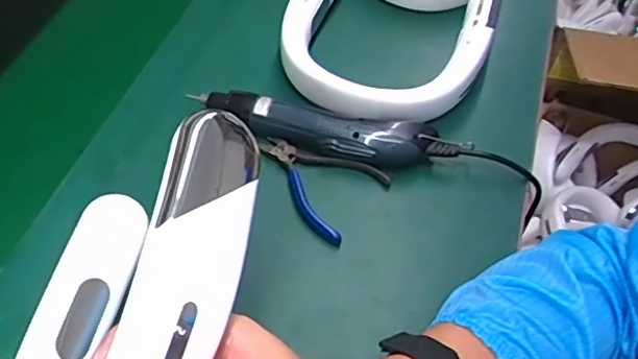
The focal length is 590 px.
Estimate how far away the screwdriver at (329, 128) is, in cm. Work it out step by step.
Edge pixels: (188, 97), (472, 149)
Real span across the view ~ 25.7 cm
Span in the image = sqrt((472 - 188)**2 + (149 - 97)**2) = 289 px
Distance from the camera = focal length * real span / span in the image = 590 * 25.7 / 289 = 52.5 cm
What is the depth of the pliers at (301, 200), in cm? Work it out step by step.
Edge pixels: (258, 143), (389, 186)
Real span across the view ~ 11.9 cm
Span in the image = sqrt((389 - 258)**2 + (186 - 143)**2) = 138 px
Distance from the camera = focal length * real span / span in the image = 590 * 11.9 / 138 = 50.9 cm
